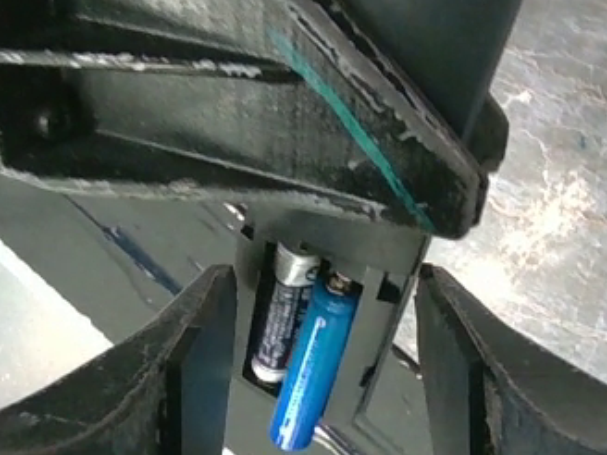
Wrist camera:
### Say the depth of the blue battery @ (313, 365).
15.3 centimeters

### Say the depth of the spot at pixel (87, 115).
13.0 centimeters

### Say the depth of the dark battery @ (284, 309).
15.2 centimeters

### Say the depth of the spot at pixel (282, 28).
10.4 centimeters

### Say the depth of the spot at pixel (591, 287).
29.4 centimeters

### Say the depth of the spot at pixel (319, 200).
11.9 centimeters

